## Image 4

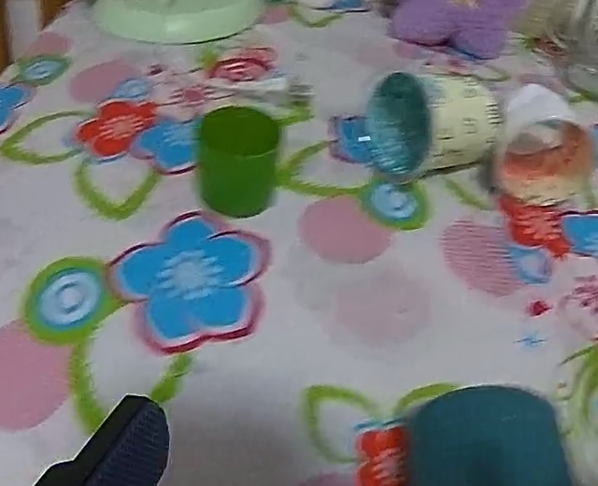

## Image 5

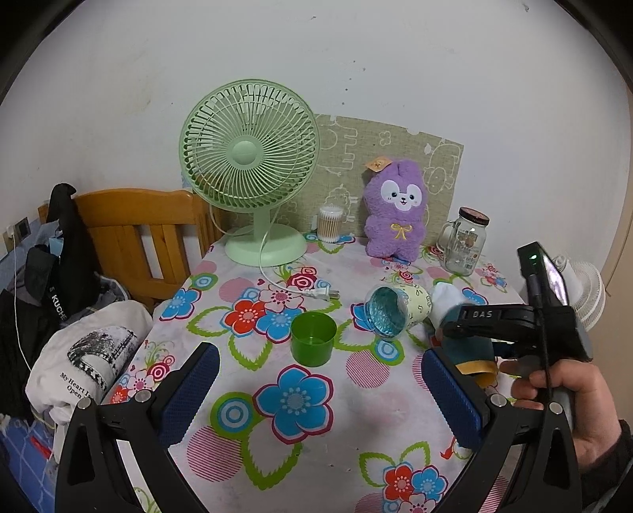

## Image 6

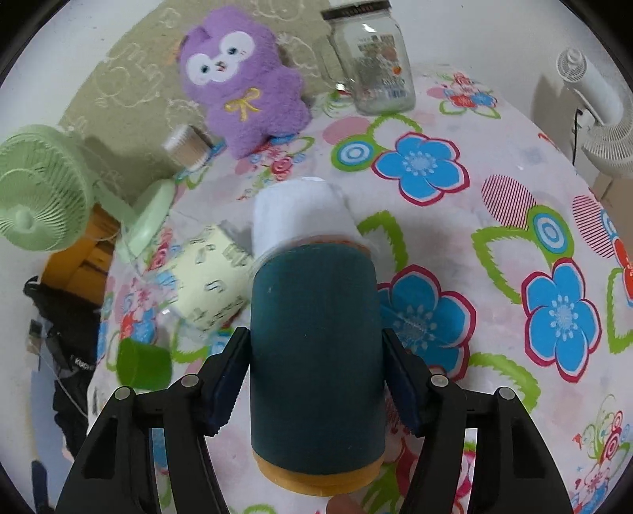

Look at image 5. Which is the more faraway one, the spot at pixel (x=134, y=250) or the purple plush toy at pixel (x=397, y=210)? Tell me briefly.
The spot at pixel (x=134, y=250) is further.
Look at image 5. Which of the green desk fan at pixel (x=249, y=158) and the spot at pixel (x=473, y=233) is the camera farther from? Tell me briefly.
That would be the spot at pixel (x=473, y=233).
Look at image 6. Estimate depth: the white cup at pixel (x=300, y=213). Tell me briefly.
About 12.1 cm from the camera.
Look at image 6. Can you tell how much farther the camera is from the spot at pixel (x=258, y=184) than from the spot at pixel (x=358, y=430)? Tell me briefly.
18.0 cm, approximately.
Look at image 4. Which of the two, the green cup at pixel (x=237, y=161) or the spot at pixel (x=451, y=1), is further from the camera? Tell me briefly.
The spot at pixel (x=451, y=1) lies farther out.
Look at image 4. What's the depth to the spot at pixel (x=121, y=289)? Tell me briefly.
That's 29.1 cm.
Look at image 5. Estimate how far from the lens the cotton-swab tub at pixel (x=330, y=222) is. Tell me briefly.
52.9 cm.
